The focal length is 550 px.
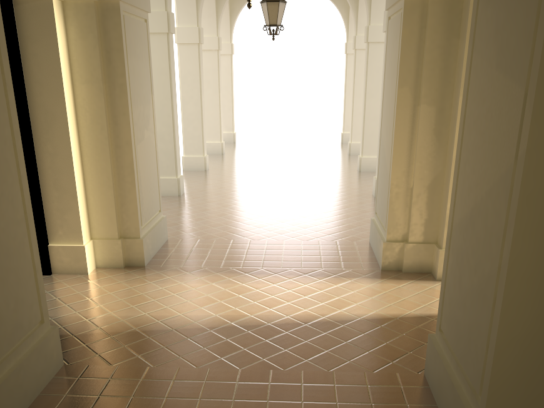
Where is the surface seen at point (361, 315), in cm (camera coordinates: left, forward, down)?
(-106, 639, 131)

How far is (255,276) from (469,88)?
4246 mm

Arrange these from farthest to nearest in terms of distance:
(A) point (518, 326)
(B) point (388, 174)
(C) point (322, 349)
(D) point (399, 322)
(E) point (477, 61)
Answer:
(B) point (388, 174) > (D) point (399, 322) > (C) point (322, 349) > (E) point (477, 61) > (A) point (518, 326)

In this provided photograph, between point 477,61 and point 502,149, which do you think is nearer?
point 502,149

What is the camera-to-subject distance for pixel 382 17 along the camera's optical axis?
15.9 meters

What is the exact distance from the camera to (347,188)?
14233mm

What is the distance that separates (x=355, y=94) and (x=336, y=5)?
16.7 feet

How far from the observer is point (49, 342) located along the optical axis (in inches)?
194

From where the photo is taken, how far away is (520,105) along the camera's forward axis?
10.7ft

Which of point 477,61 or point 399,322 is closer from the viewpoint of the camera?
point 477,61

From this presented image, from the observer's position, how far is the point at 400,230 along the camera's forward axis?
7882 millimetres

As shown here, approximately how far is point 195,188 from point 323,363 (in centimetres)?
948

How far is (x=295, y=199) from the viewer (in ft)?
42.3

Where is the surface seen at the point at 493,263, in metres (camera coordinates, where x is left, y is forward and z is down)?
(-1.43, 3.54, 0.38)

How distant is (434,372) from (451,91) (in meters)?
4.05

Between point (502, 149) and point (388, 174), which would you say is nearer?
point (502, 149)

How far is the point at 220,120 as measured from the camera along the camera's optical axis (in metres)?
20.6

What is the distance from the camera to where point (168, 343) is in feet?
18.6

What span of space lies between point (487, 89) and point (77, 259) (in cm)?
594

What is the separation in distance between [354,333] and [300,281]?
5.64ft

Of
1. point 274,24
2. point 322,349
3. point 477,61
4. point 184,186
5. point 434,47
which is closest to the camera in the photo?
point 477,61

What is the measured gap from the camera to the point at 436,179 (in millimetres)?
7608

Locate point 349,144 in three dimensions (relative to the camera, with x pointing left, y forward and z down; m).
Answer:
(-2.82, 20.48, -2.13)
